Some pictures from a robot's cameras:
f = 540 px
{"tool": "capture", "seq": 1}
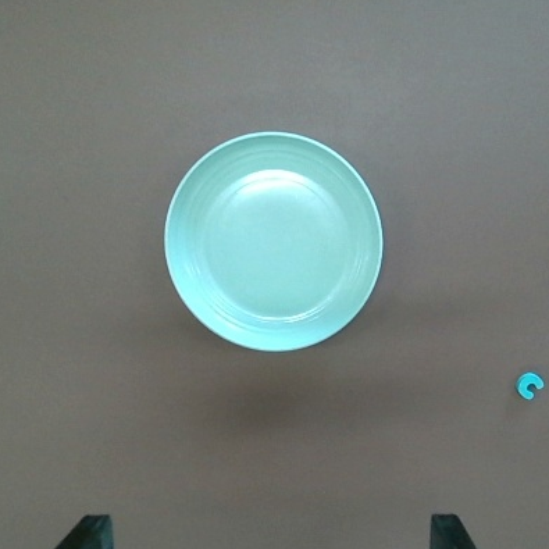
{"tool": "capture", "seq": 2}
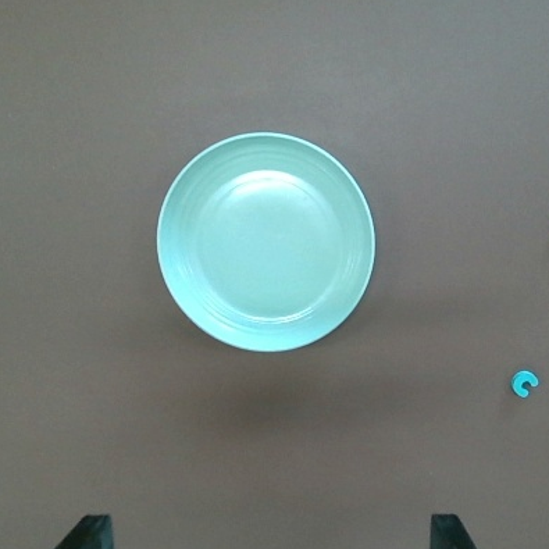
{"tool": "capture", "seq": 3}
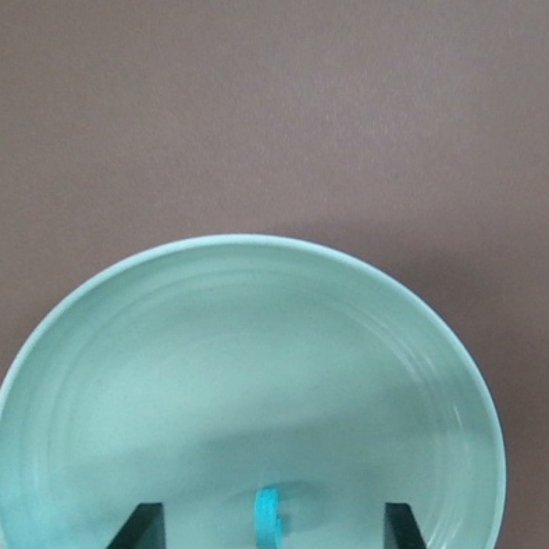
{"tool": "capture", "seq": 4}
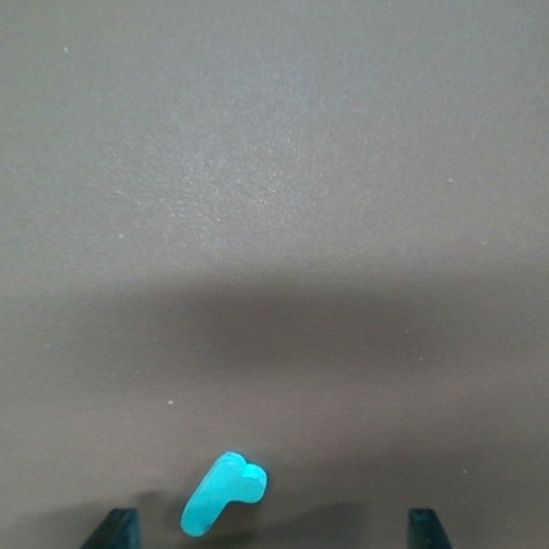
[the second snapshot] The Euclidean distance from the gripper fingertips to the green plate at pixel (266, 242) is 14.6 inches.
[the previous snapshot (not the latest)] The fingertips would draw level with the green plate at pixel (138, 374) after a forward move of 2.1 inches.
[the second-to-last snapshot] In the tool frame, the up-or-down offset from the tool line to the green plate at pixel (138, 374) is 1.5 inches up.
